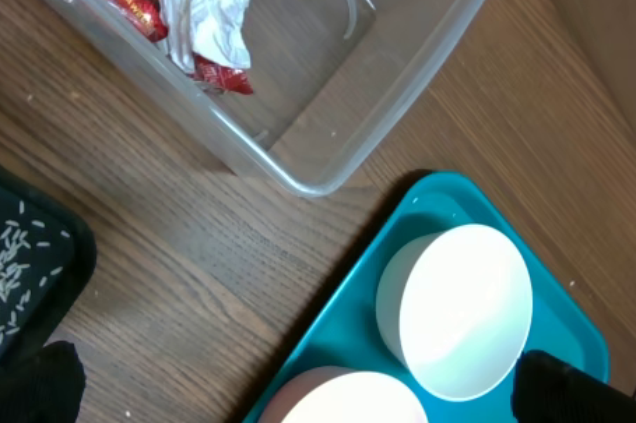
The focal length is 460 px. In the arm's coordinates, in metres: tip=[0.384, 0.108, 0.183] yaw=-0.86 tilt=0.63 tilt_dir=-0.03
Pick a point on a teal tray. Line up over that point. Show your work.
Teal tray: pixel (445, 204)
Going straight down, the gripper lands at: (155, 260)
Offset right in the image ≈ 0.215 m
Offset up in the image ≈ 0.034 m
Image right, in the arm's axes = (cos(yaw), sin(yaw)) = (cos(-0.86), sin(-0.86)) = (0.652, -0.758)
Image up, in the arm's axes = (-sin(yaw), cos(yaw)) = (0.758, 0.652)
Move = offset right × image right + offset up × image up = 0.215 × (0.652, -0.758) + 0.034 × (0.758, 0.652) = (0.166, -0.141) m
New position = tip + move = (0.384, 0.108) + (0.166, -0.141) = (0.550, -0.033) m
Distance to move = √(0.166² + (-0.141)²) = 0.218 m
Lined up to begin with (within 0.02 m)? 0.218 ≥ 0.02, so no
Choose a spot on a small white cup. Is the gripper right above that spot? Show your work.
Small white cup: pixel (454, 298)
Going straight down, the gripper lands at: (155, 260)
Offset right in the image ≈ 0.216 m
Offset up in the image ≈ -0.038 m
Image right, in the arm's axes = (cos(yaw), sin(yaw)) = (cos(-0.86), sin(-0.86)) = (0.652, -0.758)
Image up, in the arm's axes = (-sin(yaw), cos(yaw)) = (0.758, 0.652)
Move = offset right × image right + offset up × image up = 0.216 × (0.652, -0.758) + (-0.038) × (0.758, 0.652) = (0.112, -0.189) m
New position = tip + move = (0.384, 0.108) + (0.112, -0.189) = (0.496, -0.081) m
Distance to move = √(0.112² + (-0.189)²) = 0.220 m
Lined up (within 0.02 m)? 0.220 ≥ 0.02, so no
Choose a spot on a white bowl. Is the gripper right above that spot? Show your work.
White bowl: pixel (343, 412)
Going straight down, the gripper lands at: (155, 260)
Offset right in the image ≈ 0.105 m
Offset up in the image ≈ -0.094 m
Image right, in the arm's axes = (cos(yaw), sin(yaw)) = (cos(-0.86), sin(-0.86)) = (0.652, -0.758)
Image up, in the arm's axes = (-sin(yaw), cos(yaw)) = (0.758, 0.652)
Move = offset right × image right + offset up × image up = 0.105 × (0.652, -0.758) + (-0.094) × (0.758, 0.652) = (-0.003, -0.141) m
New position = tip + move = (0.384, 0.108) + (-0.003, -0.141) = (0.381, -0.033) m
Distance to move = √((-0.003)² + (-0.141)²) = 0.141 m
Lined up (within 0.02 m)? 0.141 ≥ 0.02, so no
